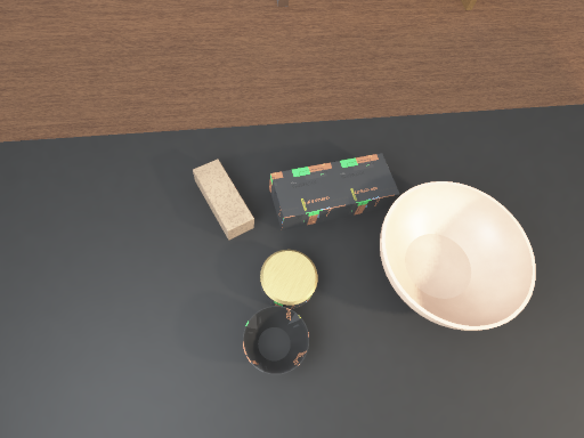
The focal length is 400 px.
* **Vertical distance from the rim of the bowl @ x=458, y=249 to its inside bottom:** 71 mm
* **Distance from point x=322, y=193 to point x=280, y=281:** 156 mm
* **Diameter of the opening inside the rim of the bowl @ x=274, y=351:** 87 mm
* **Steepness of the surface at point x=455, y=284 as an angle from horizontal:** 0°
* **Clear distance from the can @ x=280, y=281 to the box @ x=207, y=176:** 62 mm
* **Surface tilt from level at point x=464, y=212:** 49°
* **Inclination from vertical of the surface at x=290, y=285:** 90°
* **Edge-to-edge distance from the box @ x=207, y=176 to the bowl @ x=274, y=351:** 131 mm
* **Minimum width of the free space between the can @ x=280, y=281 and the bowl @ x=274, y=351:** 10 mm
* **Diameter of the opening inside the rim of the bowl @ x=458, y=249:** 221 mm
